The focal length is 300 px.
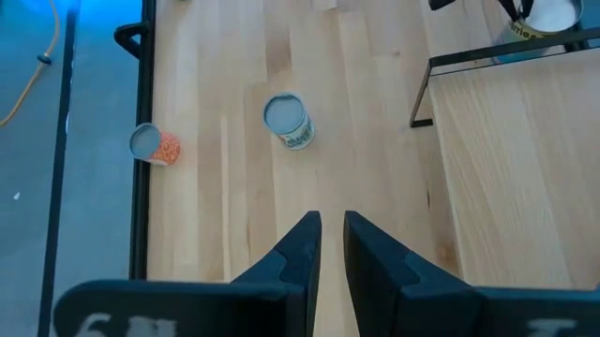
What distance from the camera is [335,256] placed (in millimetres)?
466

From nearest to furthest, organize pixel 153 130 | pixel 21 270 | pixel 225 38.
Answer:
1. pixel 153 130
2. pixel 225 38
3. pixel 21 270

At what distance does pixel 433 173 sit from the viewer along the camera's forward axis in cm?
46.1

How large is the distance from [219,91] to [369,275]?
0.56 metres

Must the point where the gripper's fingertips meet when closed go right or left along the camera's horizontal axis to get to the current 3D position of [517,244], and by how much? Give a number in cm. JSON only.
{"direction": "right", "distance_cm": 19.6}

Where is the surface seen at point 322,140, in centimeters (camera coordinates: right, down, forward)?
(3.3, -5.1, 51.1)

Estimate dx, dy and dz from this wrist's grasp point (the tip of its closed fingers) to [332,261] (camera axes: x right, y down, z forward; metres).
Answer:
(0.036, 0.120, 0.356)

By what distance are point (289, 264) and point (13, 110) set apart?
2595mm

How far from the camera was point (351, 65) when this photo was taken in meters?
0.53

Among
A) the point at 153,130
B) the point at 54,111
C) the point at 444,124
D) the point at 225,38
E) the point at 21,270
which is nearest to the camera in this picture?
the point at 444,124

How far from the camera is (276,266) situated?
6.5cm

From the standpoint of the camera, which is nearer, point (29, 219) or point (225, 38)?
point (225, 38)

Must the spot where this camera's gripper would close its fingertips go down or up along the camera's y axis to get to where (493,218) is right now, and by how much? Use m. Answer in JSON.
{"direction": "down", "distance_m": 0.028}

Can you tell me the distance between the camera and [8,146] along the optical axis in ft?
6.00

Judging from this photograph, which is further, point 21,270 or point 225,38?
point 21,270

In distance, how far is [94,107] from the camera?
1.75m

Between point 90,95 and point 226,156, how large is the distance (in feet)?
5.64

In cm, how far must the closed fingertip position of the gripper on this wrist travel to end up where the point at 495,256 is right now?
26.0

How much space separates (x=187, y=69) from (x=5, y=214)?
1.91m

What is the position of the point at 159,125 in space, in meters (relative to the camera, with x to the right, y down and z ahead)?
(-0.277, -0.088, 0.587)

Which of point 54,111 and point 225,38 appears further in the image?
point 54,111

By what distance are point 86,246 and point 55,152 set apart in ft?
2.02

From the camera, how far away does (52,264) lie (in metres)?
1.59

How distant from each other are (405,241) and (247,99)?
36.5 cm

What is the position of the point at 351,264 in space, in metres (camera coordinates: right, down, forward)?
(0.015, 0.028, 0.092)

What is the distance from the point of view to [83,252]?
1562 mm

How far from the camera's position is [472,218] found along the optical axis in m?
0.30
